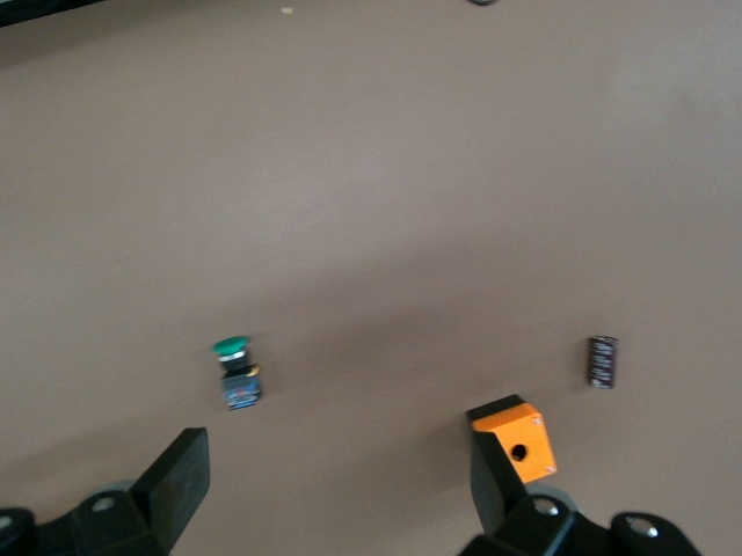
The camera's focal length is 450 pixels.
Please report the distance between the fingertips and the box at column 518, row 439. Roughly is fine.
41 cm.
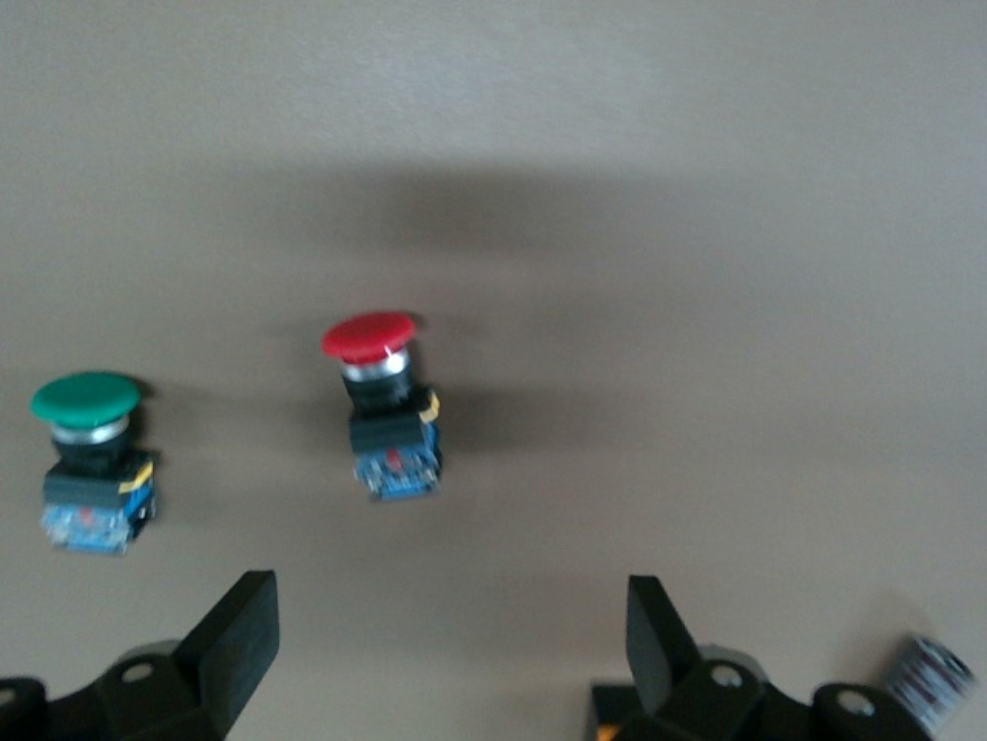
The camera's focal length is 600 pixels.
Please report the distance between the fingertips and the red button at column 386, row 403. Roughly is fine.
11 cm.
